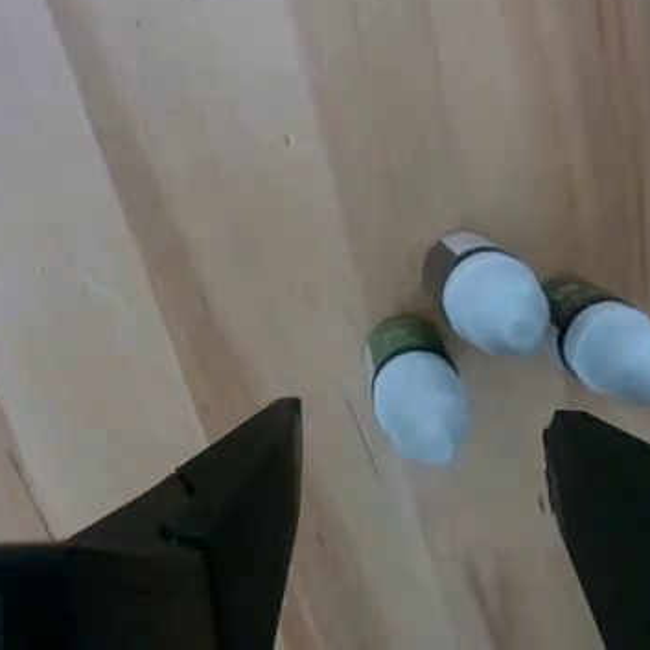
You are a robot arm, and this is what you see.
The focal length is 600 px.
In the camera image, which way does the gripper travel when it goes straight from the small bottle at pixel (615,352) over to the white cap at pixel (418,391): left or right?
[A] left
[B] right
Answer: [A]
Which way, right or left, should the small bottle at pixel (615,352) be pushed, as seen from the camera, to bring it to the middle of the picture?
[A] right
[B] left
Answer: [B]
